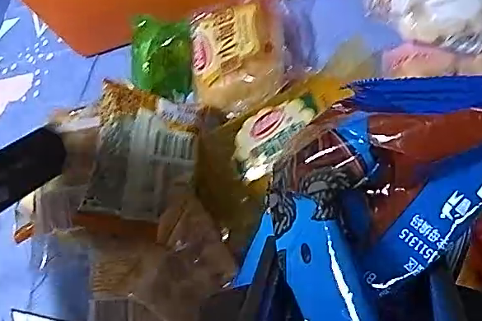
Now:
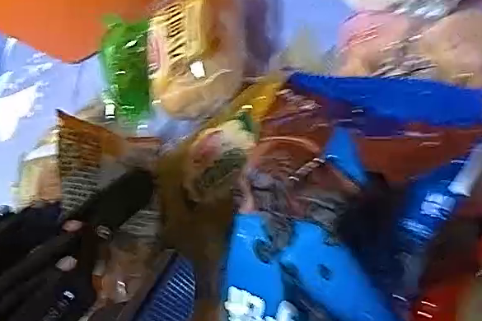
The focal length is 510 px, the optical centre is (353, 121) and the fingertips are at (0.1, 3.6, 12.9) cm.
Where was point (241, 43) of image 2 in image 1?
[283, 54]
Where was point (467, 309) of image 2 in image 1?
out of view
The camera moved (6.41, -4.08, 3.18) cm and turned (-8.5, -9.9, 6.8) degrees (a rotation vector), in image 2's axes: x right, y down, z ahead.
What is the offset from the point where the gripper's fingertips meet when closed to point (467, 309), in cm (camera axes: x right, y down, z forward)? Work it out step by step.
Match in image 1: out of view, so can't triangulate
Depth ~ 13.0 cm
Right of the camera ~ 3.1 cm
Down from the camera ~ 5.1 cm
From the fingertips = (right, down, depth) - fingertips = (3.1, 5.1, 13.0) - (0.1, 3.6, 12.9) = (3.0, 1.5, 0.1) cm
If I closed now, would that point be between the fingertips? maybe
